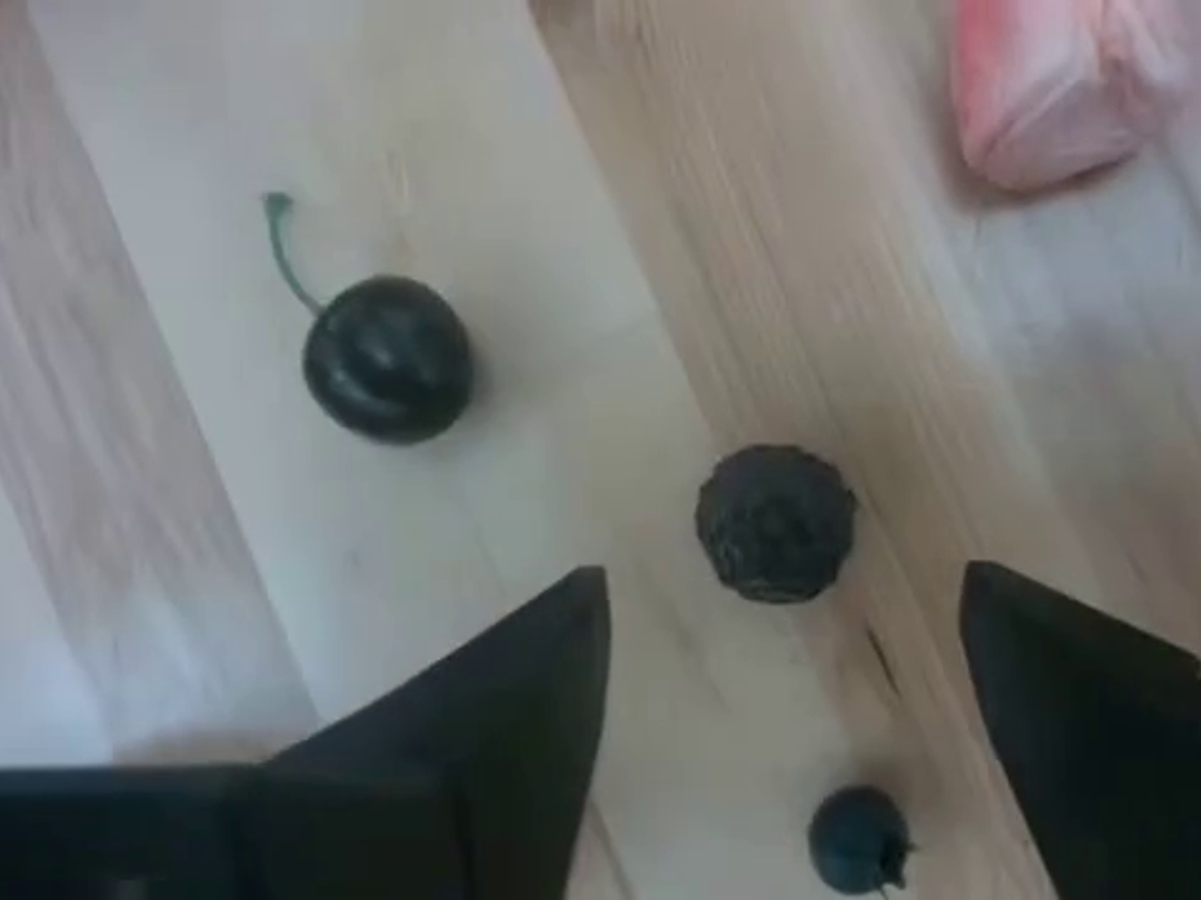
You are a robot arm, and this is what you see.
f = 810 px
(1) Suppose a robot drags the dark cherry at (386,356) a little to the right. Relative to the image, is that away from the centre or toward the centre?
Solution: Toward the centre.
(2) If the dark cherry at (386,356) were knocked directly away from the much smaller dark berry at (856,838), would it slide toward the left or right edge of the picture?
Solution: Left.
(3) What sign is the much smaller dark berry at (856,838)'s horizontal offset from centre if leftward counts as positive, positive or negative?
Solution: Negative.
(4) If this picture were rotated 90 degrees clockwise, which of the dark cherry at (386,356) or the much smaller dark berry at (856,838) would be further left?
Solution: The much smaller dark berry.
